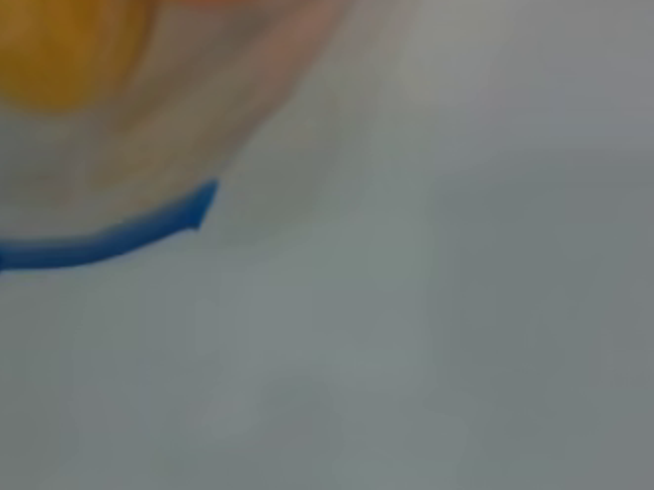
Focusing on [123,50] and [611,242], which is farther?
[123,50]

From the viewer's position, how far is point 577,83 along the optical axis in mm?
246

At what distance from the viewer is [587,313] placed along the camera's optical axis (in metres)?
0.233

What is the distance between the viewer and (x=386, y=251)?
26.3cm

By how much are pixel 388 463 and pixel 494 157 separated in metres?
0.069

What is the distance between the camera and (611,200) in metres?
0.236

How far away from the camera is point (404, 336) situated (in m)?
0.256

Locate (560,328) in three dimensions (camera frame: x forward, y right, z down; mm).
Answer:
(236, 46, 17)

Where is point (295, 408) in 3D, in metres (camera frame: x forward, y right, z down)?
(0.268, -0.007, 0.037)

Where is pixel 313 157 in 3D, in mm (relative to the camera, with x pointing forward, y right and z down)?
(281, -3, -21)

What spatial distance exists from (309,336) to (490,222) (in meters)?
0.051

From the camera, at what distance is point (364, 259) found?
0.266m

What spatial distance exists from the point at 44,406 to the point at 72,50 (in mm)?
95

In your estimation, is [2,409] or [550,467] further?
[2,409]

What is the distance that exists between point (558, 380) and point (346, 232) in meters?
0.063

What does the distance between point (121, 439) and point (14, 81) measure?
0.106 metres

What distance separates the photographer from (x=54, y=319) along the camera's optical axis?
31.8 centimetres

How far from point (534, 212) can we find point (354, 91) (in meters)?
0.057

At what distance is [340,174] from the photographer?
0.275 m

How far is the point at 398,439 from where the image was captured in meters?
0.251

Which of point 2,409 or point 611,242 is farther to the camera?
point 2,409
